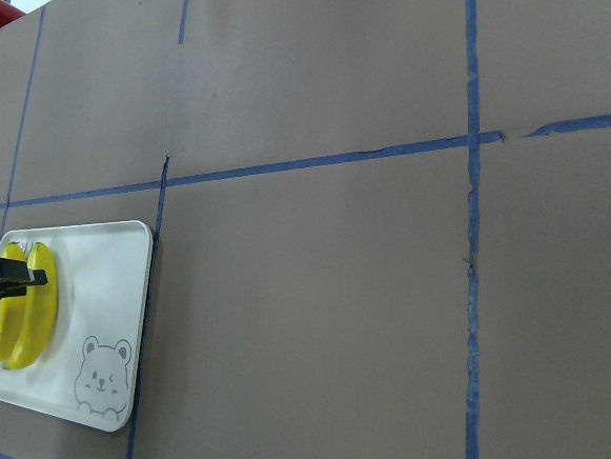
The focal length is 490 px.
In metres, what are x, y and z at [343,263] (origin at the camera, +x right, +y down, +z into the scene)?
(0.037, 0.034, 0.480)

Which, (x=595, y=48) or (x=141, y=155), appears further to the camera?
(x=141, y=155)

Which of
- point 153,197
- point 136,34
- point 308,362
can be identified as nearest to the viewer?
point 308,362

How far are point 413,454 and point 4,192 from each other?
82.7 centimetres

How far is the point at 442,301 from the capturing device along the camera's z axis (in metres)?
0.42

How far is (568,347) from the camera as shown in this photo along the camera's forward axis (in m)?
0.37

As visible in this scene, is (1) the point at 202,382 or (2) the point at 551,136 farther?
(1) the point at 202,382

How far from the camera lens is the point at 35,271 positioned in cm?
69.3

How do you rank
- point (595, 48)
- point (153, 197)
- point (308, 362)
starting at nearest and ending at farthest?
1. point (595, 48)
2. point (308, 362)
3. point (153, 197)

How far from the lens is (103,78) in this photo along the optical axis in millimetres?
773

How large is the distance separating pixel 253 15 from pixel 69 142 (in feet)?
1.26

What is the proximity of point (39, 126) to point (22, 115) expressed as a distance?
74 millimetres

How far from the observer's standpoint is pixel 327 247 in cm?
49.3

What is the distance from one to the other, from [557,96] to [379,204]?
0.576 ft

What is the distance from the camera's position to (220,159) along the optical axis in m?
0.60

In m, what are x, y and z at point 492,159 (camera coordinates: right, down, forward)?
(0.162, -0.061, 0.425)

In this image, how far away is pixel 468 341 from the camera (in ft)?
1.33

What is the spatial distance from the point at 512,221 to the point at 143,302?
0.44 m

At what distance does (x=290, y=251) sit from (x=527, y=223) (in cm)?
23.0

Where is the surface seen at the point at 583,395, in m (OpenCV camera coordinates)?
(0.202, 0.121, 0.356)

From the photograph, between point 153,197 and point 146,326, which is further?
point 153,197

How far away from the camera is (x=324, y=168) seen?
1.690 feet

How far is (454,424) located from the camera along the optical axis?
398 millimetres
